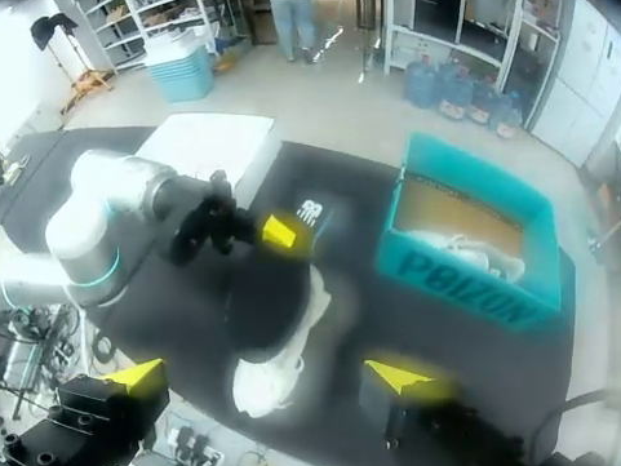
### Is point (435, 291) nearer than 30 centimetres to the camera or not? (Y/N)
N

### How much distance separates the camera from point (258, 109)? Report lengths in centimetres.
218.0 centimetres

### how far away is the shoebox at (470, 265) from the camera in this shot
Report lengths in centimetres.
39.2 centimetres

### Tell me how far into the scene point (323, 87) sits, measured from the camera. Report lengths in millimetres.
2331 millimetres

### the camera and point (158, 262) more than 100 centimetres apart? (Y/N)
N

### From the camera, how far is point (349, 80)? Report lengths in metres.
2.389 metres

